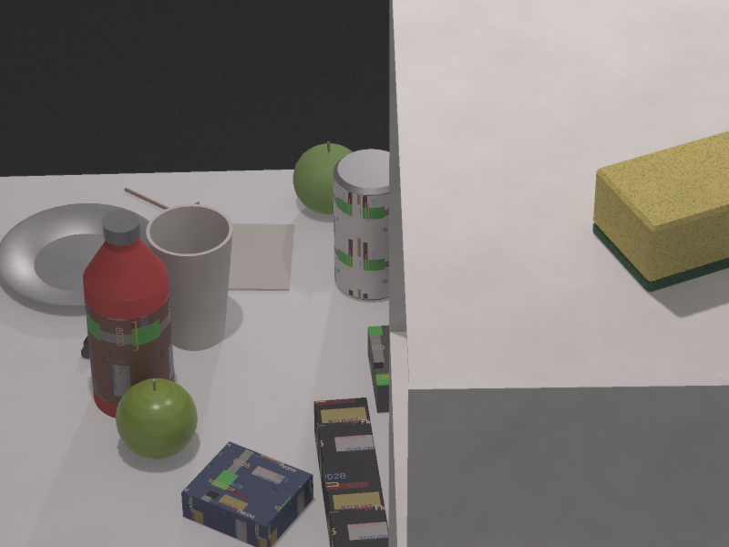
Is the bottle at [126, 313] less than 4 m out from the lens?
Yes
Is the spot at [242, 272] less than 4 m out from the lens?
Yes
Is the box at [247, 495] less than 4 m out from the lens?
Yes
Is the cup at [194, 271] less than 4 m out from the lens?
Yes
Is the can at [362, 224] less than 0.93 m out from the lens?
No
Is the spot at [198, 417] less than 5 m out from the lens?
Yes
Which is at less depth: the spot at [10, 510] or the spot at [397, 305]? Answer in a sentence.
Between the spot at [10, 510] and the spot at [397, 305], the one that comes first in depth is the spot at [397, 305].
